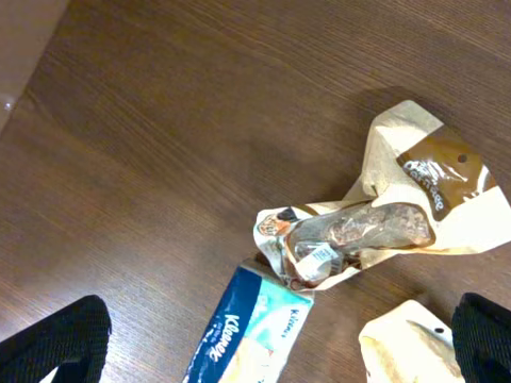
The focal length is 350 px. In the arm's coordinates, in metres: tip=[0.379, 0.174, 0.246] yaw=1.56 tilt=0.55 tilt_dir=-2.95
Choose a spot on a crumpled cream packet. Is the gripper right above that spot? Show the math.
Crumpled cream packet: at (408, 346)
Spot straight below the gripper: (319, 251)
Offset right in the image: about 0.078 m
Offset up in the image: about -0.082 m
Image right, in the arm's axes = (cos(yaw), sin(yaw)) = (cos(1.56), sin(1.56)) = (0.011, 1.000)
Image up, in the arm's axes = (-sin(yaw), cos(yaw)) = (-1.000, 0.011)
Move = offset right * image right + offset up * image up = 0.078 * (0.011, 1.000) + (-0.082) * (-1.000, 0.011) = (0.083, 0.077) m
Target = tip + move = (0.379, 0.174) + (0.083, 0.077) = (0.462, 0.251) m
Distance to move = sqrt(0.083^2 + 0.077^2) = 0.113 m
Lined up (within 0.02 m)? 0.113 >= 0.02, so no
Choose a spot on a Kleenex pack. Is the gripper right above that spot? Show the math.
Kleenex pack: at (253, 335)
Spot straight below the gripper: (319, 251)
Offset right in the image: about -0.054 m
Offset up in the image: about -0.073 m
Image right, in the arm's axes = (cos(yaw), sin(yaw)) = (cos(1.56), sin(1.56)) = (0.011, 1.000)
Image up, in the arm's axes = (-sin(yaw), cos(yaw)) = (-1.000, 0.011)
Move = offset right * image right + offset up * image up = -0.054 * (0.011, 1.000) + (-0.073) * (-1.000, 0.011) = (0.072, -0.055) m
Target = tip + move = (0.379, 0.174) + (0.072, -0.055) = (0.451, 0.119) m
Distance to move = sqrt(0.072^2 + (-0.055)^2) = 0.091 m
Lined up (within 0.02 m)? 0.091 >= 0.02, so no
